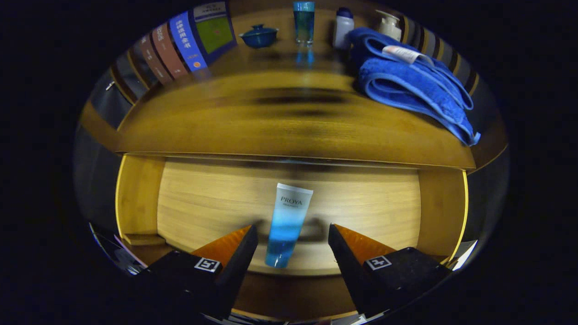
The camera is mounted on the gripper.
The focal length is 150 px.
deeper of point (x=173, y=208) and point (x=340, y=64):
point (x=173, y=208)
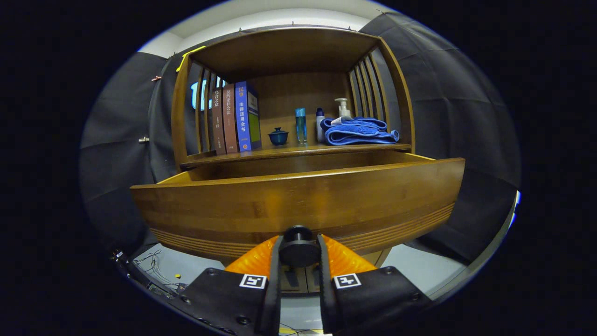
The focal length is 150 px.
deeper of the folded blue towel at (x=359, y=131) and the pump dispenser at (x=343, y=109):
the pump dispenser
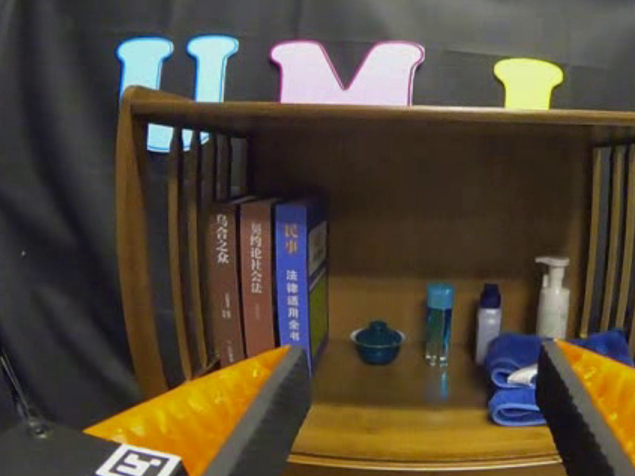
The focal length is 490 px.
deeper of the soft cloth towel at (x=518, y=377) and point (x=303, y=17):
point (x=303, y=17)
